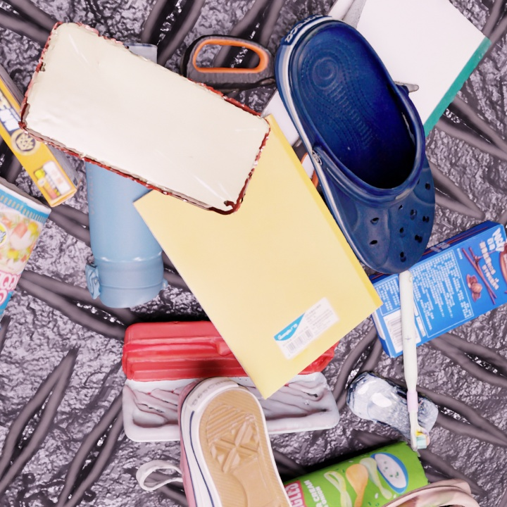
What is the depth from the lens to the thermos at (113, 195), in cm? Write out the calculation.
Edge pixels: (128, 43), (140, 305)
Actual size parallel to the image plane ≈ 22.3 cm
Size in the image = √((140 - 128)² + (305 - 43)²) = 262 px
Focal length ≈ 650 px
Distance from the camera = focal length · actual size / size in the image = 650 · 22.3 / 262 = 55.3 cm
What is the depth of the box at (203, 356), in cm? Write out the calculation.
Edge pixels: (121, 362), (333, 354)
Actual size parallel to the image plane ≈ 19.6 cm
Size in the image = √((333 - 121)² + (362 - 354)²) = 212 px
Distance from the camera = focal length · actual size / size in the image = 650 · 19.6 / 212 = 60.1 cm
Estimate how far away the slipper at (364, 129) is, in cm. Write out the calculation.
Edge pixels: (307, 17), (417, 262)
Actual size parallel to the image plane ≈ 23.0 cm
Size in the image = √((417 - 307)² + (262 - 17)²) = 269 px
Distance from the camera = focal length · actual size / size in the image = 650 · 23.0 / 269 = 55.6 cm
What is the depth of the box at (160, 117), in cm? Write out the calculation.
Edge pixels: (34, 69), (252, 171)
Actual size parallel to the image plane ≈ 17.6 cm
Size in the image = √((252 - 34)² + (171 - 69)²) = 241 px
Distance from the camera = focal length · actual size / size in the image = 650 · 17.6 / 241 = 47.5 cm
